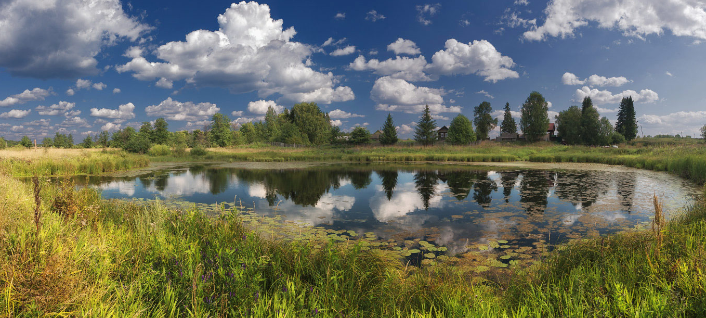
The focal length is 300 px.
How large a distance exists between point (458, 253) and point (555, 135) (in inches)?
3071

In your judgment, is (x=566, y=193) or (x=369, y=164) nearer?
(x=566, y=193)

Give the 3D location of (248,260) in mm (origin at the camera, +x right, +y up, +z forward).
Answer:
(-981, -951, 2844)

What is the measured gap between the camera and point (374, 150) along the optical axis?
41.1m

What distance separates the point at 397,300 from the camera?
10.5ft

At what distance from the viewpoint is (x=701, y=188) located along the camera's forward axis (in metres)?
11.2

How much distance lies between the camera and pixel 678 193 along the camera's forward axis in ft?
34.3

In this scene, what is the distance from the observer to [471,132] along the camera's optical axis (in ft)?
175

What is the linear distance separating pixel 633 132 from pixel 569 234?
261ft

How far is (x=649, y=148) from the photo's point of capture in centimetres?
2855

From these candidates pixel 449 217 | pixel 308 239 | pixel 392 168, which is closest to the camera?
pixel 308 239

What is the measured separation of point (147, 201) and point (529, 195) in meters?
12.8

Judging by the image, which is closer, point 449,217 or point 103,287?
point 103,287

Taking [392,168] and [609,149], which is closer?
[392,168]

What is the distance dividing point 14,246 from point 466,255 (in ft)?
19.2

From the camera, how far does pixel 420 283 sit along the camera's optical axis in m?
3.42

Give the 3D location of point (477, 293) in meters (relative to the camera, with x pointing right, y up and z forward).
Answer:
(1.20, -1.30, 2.90)

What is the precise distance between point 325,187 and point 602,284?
11.3 meters

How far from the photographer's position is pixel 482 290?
3.20 metres

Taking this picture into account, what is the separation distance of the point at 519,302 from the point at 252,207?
8021 mm

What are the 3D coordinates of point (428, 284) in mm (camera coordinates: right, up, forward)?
(839, -1391, 3338)

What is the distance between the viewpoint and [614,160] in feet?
76.8

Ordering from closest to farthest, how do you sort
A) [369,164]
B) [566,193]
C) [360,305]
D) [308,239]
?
[360,305], [308,239], [566,193], [369,164]
